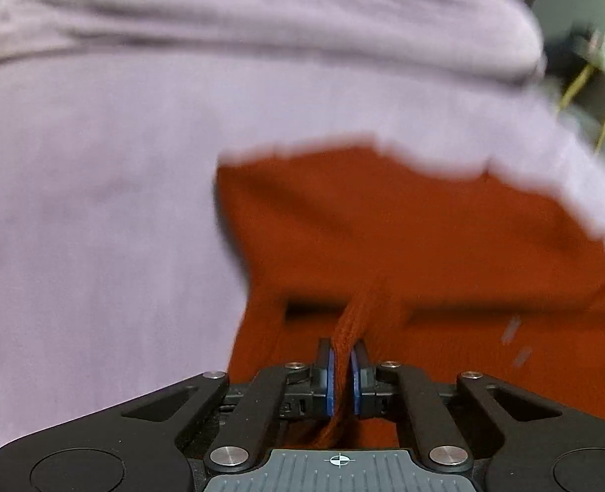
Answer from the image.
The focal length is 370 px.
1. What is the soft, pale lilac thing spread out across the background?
A plush blanket or cover
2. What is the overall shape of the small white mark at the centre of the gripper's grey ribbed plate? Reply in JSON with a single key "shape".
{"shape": "oval"}
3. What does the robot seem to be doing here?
It seems to be gripping and handling a piece of rust-coloured cloth, perhaps to fold it.
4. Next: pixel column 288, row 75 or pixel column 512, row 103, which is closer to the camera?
Pixel column 288, row 75 sits closer.
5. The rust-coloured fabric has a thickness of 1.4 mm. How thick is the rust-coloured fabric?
1.4 mm
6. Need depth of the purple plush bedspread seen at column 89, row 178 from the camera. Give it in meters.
Maybe 0.305 metres.
